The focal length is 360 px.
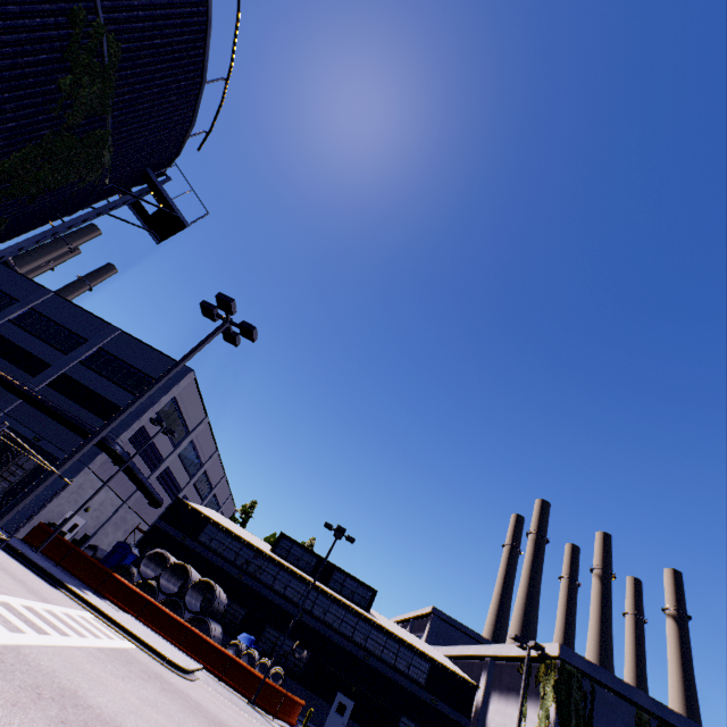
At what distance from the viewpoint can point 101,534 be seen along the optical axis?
99.1 ft

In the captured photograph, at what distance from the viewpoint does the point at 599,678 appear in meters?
22.3

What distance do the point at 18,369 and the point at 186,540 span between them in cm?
1927

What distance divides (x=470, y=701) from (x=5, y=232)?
130 ft

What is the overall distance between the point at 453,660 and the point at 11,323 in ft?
174

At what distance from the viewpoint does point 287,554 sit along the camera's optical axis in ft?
116

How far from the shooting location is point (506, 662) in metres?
29.2

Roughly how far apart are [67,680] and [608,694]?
29.6m

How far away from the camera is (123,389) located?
29.2m

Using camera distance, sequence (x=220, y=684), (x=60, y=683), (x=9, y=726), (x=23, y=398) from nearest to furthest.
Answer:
(x=9, y=726) < (x=60, y=683) < (x=220, y=684) < (x=23, y=398)

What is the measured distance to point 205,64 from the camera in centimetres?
990

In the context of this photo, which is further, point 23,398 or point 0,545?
point 23,398

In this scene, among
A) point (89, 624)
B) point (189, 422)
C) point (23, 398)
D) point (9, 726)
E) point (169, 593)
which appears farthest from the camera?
point (189, 422)

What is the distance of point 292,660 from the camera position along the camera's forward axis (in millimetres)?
28203

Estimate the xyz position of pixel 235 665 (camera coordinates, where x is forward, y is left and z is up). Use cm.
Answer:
(2077, 730, -1723)

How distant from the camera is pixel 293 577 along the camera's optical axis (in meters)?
31.5

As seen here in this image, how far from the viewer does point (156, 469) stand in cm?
3331

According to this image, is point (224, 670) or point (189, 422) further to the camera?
point (189, 422)

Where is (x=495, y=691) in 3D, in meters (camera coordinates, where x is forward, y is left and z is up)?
(28.66, -10.43, -25.84)

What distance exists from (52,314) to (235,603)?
29.7 metres

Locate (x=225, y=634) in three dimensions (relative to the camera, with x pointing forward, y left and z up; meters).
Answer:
(28.30, 10.74, -21.09)

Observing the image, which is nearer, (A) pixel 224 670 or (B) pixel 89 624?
(B) pixel 89 624

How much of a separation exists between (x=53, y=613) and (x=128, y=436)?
53.2 feet
